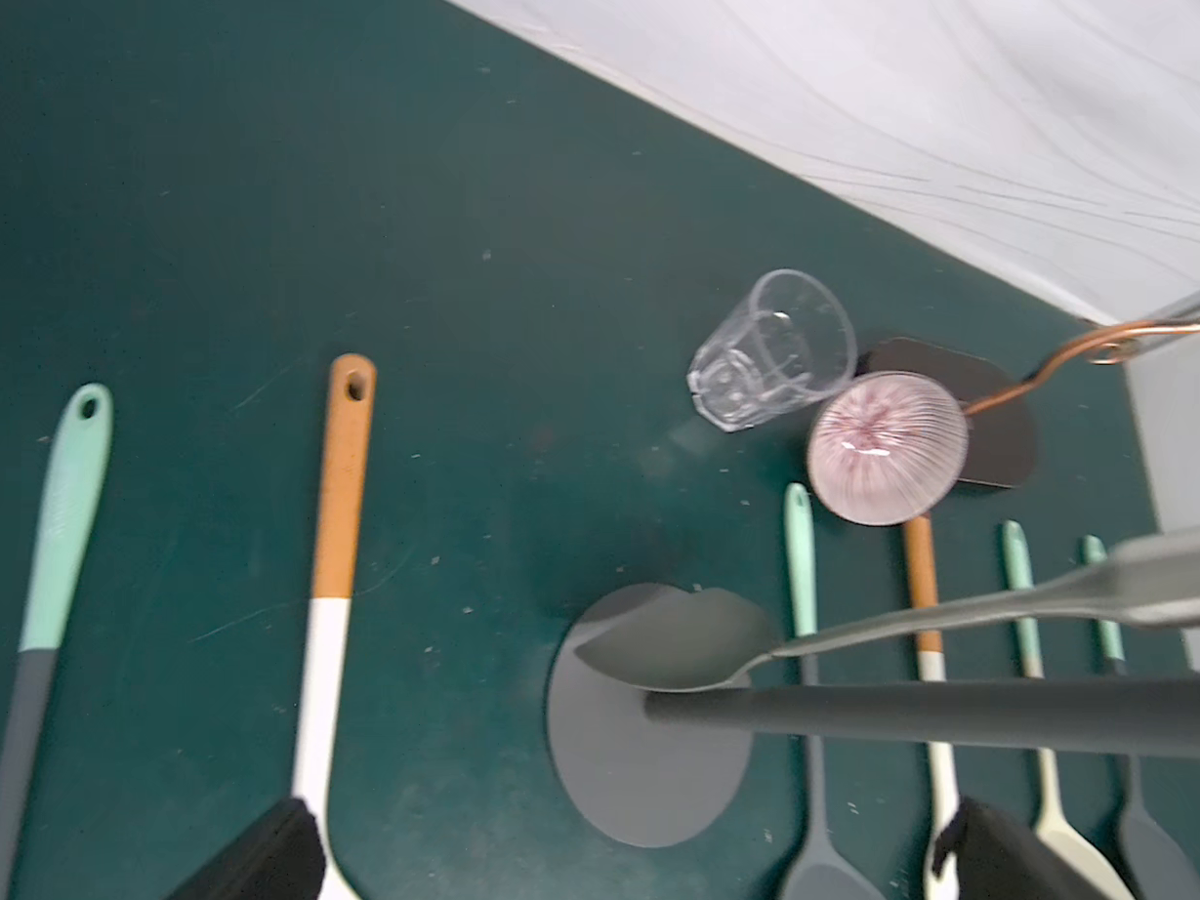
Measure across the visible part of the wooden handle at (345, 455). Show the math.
Real size ≈ 12.2 cm
Edge pixels: (330, 596), (356, 354)
Size in pixels = √((356 - 330)² + (596 - 354)²) = 243 px
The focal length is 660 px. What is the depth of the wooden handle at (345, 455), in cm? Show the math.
Depth = focal length × real size / size in pixels = 660 × 12.2 / 243 = 33.1 cm
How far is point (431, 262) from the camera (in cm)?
40.9
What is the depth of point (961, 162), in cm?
60.4
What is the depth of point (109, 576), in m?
0.294
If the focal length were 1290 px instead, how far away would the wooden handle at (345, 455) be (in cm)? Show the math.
Depth = focal length × real size / size in pixels = 1290 × 12.2 / 243 = 64.8 cm
